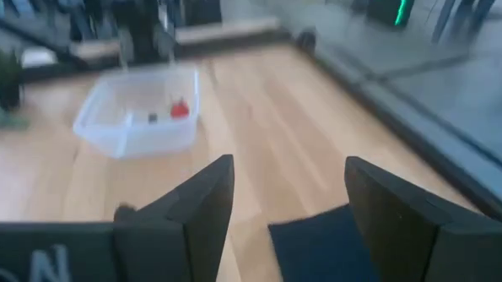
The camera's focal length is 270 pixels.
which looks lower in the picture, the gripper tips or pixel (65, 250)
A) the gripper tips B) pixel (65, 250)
B) pixel (65, 250)

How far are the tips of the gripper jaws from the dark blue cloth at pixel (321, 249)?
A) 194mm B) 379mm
A) 194mm

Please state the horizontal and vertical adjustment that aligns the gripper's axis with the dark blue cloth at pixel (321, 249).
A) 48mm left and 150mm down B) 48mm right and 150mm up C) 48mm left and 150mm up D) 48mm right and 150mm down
D) 48mm right and 150mm down

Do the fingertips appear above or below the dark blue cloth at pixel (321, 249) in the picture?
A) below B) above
B) above

